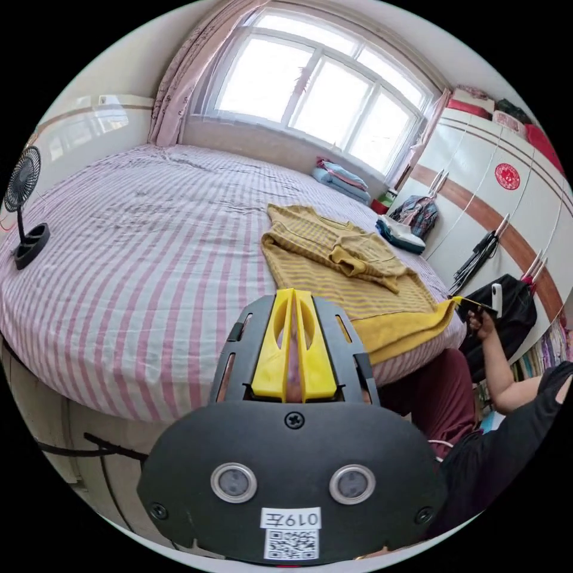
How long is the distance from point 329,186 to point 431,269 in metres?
1.207

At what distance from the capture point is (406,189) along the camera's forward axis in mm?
1699

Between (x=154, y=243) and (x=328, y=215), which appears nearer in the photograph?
(x=154, y=243)

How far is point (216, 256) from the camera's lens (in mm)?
341

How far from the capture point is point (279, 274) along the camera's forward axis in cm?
35.0

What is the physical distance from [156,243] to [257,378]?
388 millimetres

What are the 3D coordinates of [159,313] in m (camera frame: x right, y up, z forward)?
(-0.187, -0.035, 0.201)

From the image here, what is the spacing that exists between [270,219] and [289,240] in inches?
6.85

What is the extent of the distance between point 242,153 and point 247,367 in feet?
6.975

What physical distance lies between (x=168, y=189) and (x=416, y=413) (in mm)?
1286

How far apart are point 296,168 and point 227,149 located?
81.7 centimetres

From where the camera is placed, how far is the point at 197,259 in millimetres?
313

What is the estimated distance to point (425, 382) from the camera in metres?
0.465

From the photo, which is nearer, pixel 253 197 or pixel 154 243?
pixel 154 243

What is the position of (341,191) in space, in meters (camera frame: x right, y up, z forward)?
(0.540, 1.007, 1.507)

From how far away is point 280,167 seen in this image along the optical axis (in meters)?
1.448

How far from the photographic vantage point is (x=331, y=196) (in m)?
1.198

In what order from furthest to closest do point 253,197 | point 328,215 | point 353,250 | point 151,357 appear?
point 328,215 > point 253,197 > point 353,250 > point 151,357

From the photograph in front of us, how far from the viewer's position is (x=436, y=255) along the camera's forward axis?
4.489 feet

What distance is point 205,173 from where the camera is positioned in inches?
27.69

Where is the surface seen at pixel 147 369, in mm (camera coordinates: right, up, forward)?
(-176, -100, 150)

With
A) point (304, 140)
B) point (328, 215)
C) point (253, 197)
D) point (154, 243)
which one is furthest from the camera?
point (304, 140)

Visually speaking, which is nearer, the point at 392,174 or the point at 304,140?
the point at 304,140
